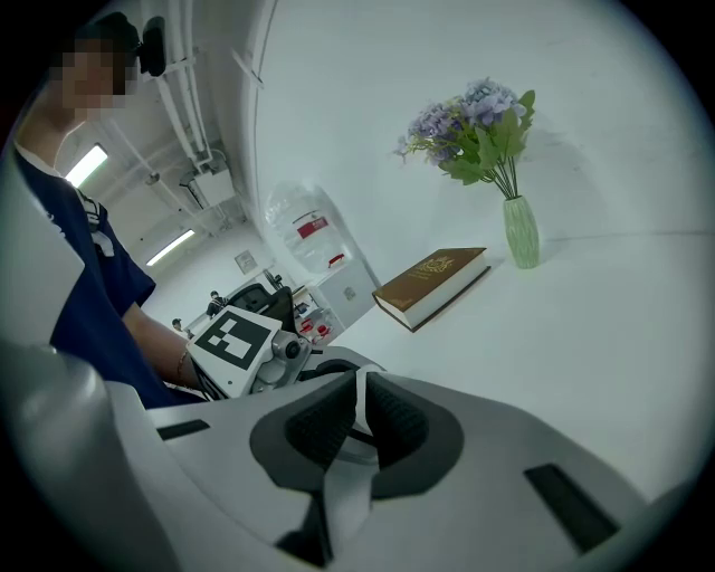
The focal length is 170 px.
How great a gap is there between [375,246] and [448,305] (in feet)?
1.819

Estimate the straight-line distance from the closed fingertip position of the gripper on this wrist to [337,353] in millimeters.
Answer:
87

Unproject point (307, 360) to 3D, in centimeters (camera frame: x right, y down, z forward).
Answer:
(-5.8, 8.0, 17.4)

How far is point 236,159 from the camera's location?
2.069 m

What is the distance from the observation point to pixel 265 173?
1392mm

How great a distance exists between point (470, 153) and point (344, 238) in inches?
32.25

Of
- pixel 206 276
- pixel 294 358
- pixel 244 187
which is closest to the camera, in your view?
pixel 294 358

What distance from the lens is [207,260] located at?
3742 mm

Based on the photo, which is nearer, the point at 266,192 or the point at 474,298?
the point at 474,298

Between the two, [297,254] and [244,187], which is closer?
[297,254]

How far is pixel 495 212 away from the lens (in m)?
0.322

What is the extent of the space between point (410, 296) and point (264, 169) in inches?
74.76

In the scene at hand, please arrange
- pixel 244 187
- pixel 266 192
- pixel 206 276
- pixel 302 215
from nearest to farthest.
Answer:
pixel 302 215
pixel 266 192
pixel 244 187
pixel 206 276

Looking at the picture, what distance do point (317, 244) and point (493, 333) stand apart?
84.9 cm

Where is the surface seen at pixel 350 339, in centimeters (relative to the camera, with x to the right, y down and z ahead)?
(-2.2, 11.6, 37.1)

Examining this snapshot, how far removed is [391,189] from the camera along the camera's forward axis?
20.61 inches

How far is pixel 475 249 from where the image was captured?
0.313m

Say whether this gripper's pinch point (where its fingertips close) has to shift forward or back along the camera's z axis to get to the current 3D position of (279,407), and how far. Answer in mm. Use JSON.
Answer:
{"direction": "back", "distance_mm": 50}

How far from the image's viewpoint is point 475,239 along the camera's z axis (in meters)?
0.403

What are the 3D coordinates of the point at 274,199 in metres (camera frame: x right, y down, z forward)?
(-0.452, -0.466, 0.775)

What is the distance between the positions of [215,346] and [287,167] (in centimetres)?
130.1

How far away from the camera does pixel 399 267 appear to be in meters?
0.742

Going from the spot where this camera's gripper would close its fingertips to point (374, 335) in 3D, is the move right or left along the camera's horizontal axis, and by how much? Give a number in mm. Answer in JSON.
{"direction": "right", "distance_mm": 37}

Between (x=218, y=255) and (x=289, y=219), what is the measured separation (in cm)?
482.5

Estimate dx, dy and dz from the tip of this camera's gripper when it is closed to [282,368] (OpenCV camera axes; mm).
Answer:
(-67, 24, 37)

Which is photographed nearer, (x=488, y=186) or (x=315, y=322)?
(x=488, y=186)

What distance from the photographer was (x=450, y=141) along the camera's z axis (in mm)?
167
